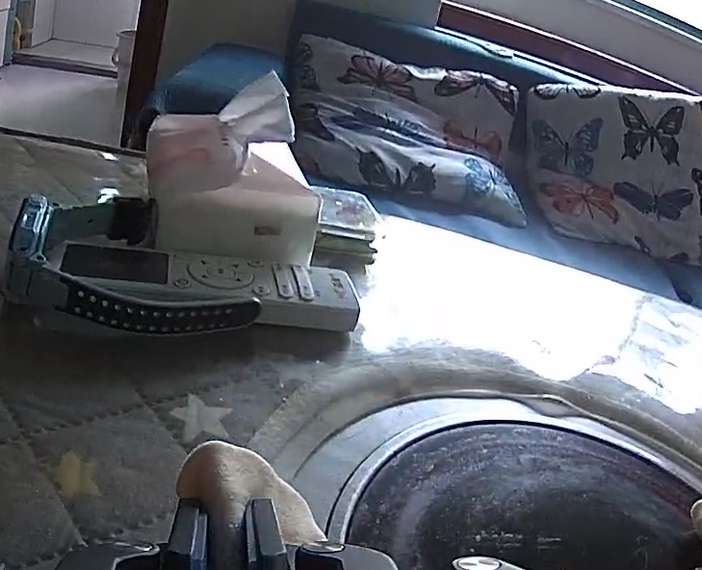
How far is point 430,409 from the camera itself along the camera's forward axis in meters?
0.323

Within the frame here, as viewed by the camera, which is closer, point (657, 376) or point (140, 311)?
point (140, 311)

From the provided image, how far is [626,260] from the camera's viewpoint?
1.746 meters

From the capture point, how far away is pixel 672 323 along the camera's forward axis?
51.1 centimetres

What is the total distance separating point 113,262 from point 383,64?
5.117 ft

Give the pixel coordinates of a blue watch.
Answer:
(46, 250)

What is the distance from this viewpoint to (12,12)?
2840mm

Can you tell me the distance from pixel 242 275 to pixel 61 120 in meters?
2.425

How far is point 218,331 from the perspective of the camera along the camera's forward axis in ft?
1.067

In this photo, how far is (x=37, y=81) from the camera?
2925 mm

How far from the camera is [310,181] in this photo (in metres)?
1.533

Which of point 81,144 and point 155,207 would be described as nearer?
point 155,207

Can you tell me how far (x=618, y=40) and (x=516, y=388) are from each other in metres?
2.526

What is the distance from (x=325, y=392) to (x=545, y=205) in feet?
5.386

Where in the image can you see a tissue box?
(229, 194)

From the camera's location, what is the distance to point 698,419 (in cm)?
38.8

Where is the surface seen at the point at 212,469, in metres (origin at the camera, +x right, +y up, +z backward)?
(-0.029, -0.039, -0.146)

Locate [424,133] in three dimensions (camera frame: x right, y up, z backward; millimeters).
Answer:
(188, 374, -1744)

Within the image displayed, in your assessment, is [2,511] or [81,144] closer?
[2,511]

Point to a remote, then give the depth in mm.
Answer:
(211, 281), 330 mm
